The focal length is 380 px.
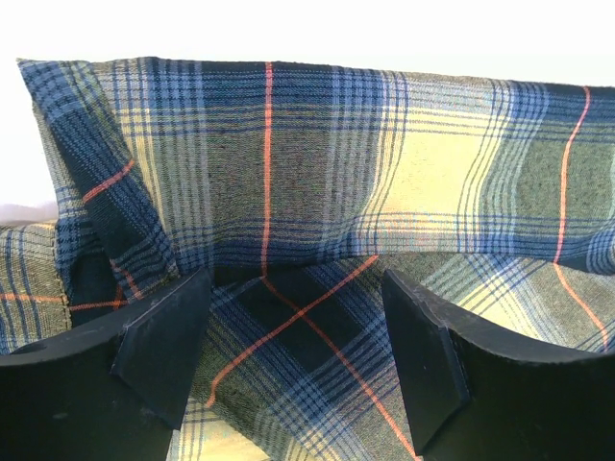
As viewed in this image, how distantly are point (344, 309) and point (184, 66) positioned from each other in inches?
3.93

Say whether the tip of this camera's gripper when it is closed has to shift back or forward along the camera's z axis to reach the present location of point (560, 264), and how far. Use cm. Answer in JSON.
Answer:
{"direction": "forward", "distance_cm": 2.8}

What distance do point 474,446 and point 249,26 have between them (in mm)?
142

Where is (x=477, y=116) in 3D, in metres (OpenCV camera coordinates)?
(0.064, -0.046, 0.143)

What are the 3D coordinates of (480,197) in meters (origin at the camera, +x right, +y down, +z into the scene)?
(0.073, -0.016, 0.159)

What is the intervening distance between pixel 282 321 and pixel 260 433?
1.66 inches

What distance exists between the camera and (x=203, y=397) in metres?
0.137

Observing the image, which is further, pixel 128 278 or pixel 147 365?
pixel 128 278

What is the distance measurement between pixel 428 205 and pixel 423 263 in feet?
0.081

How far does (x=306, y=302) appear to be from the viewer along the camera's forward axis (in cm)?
14.4

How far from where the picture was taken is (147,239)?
0.121 m

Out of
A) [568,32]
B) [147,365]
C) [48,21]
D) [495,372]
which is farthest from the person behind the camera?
[568,32]

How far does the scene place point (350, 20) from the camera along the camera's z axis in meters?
0.141

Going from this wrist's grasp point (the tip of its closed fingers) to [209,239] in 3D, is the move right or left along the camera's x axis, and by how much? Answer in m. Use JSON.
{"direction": "left", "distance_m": 0.029}

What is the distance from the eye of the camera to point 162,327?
104 millimetres

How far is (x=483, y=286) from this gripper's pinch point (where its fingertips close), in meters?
0.083

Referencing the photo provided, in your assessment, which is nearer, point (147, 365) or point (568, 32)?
point (147, 365)

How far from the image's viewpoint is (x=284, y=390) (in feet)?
0.447

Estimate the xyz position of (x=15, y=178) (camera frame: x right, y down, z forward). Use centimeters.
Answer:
(-10.2, -2.0, 12.9)

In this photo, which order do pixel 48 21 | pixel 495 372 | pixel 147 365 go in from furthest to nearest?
pixel 48 21 → pixel 147 365 → pixel 495 372

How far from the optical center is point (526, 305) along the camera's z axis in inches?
6.59

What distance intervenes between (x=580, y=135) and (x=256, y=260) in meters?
0.147

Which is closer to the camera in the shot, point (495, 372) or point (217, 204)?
point (495, 372)

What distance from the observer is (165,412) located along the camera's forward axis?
0.106 m

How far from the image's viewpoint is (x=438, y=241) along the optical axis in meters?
0.159

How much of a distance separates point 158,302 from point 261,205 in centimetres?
4.7

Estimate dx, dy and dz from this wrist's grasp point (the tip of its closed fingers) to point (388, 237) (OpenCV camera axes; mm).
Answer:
(37, -15, 2)
